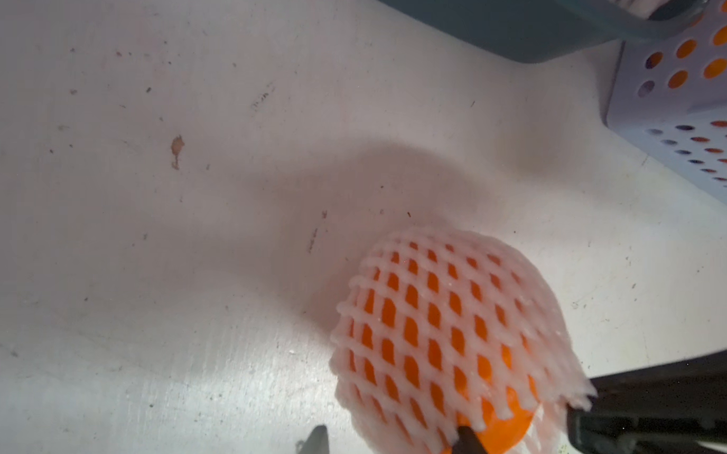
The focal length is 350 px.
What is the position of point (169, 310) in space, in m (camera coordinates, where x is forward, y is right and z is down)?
(0.131, -0.069, 0.029)

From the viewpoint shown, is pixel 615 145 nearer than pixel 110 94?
No

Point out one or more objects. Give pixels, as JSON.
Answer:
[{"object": "white foam net", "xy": [435, 331]}]

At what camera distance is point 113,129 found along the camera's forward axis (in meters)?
0.123

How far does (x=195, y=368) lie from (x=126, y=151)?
75 millimetres

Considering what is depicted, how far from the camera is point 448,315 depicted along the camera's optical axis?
3.93 inches

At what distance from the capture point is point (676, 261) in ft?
0.760

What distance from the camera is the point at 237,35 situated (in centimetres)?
13.3

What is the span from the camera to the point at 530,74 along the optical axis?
0.587 ft

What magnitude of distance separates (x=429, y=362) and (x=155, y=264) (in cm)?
10.0

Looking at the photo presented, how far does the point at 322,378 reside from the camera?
0.152m

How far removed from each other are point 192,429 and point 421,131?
0.480 feet

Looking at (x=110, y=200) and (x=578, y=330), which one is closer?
(x=110, y=200)

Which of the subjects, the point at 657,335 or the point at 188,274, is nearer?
the point at 188,274

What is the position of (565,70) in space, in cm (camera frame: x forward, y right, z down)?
(18.7, 10.9, -7.8)

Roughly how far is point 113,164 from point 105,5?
0.046 meters

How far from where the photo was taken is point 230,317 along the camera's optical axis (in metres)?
0.138

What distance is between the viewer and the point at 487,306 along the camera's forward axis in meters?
0.100
